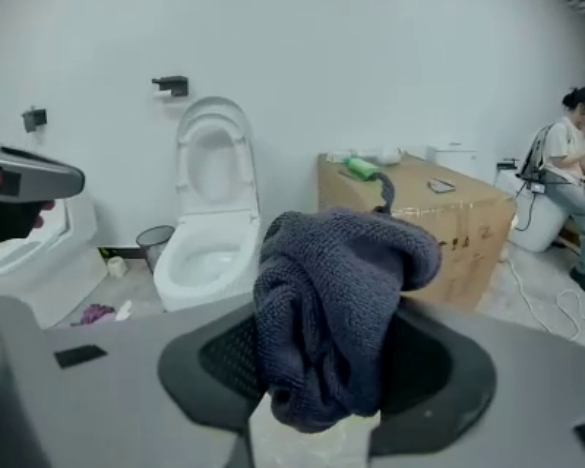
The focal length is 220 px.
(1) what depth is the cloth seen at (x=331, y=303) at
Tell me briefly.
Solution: It's about 73 millimeters away.
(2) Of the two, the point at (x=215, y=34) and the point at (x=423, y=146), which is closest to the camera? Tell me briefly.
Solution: The point at (x=215, y=34) is closer.
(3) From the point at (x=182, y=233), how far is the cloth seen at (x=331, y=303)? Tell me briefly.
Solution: roughly 978 millimeters
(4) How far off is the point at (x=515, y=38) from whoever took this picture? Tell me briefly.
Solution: About 750 millimeters from the camera.
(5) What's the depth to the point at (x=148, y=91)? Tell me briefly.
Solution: Depth: 977 millimeters.
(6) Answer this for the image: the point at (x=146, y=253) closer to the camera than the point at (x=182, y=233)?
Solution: no
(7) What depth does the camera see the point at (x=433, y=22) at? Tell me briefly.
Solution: 787 millimeters.
